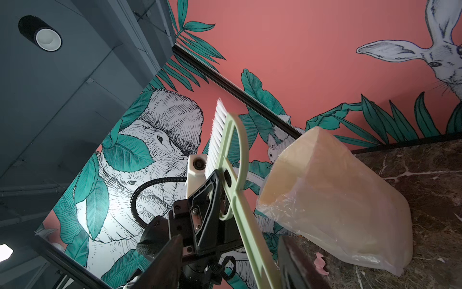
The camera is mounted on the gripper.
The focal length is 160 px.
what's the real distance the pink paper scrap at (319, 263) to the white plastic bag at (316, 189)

approx 35.3 cm

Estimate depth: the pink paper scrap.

Its depth is about 49.1 cm.

